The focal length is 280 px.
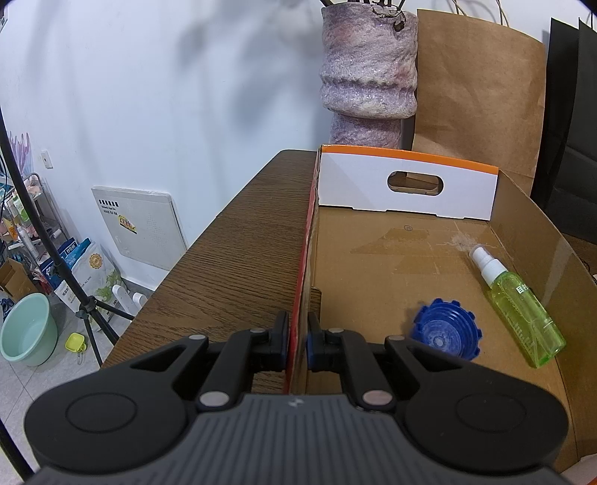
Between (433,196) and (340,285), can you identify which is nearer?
(340,285)

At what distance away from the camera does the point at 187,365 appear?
0.070 m

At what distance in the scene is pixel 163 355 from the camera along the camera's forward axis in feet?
0.245

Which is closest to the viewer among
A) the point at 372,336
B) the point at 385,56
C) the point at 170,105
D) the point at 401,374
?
the point at 401,374

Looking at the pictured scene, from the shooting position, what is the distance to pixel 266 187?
0.369 meters

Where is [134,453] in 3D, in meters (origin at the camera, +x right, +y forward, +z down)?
(-0.031, 0.035, 0.038)

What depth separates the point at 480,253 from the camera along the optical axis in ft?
0.732

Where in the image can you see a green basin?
(26, 332)

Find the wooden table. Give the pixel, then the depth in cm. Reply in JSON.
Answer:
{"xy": [231, 261], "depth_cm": 26.2}

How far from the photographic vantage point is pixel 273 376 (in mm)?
175

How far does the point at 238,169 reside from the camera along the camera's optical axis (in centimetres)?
57.8

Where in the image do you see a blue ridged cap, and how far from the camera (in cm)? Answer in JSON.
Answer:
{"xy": [444, 332], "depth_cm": 17.1}

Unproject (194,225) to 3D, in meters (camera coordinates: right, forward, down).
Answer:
(-0.288, 0.735, -0.067)

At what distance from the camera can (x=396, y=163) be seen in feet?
0.923

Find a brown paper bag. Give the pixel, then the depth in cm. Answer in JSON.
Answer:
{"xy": [481, 93], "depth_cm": 27.6}

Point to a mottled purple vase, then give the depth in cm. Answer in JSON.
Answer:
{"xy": [367, 74], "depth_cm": 26.9}

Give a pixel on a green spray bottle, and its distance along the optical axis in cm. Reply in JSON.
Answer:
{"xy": [522, 306], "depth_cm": 16.5}

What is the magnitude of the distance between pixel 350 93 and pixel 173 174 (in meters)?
0.511

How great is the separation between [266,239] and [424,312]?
6.70 inches

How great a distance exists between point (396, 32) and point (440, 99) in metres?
0.125

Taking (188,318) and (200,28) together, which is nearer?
(188,318)

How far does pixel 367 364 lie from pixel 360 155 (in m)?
0.250

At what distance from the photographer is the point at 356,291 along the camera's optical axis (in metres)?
0.227
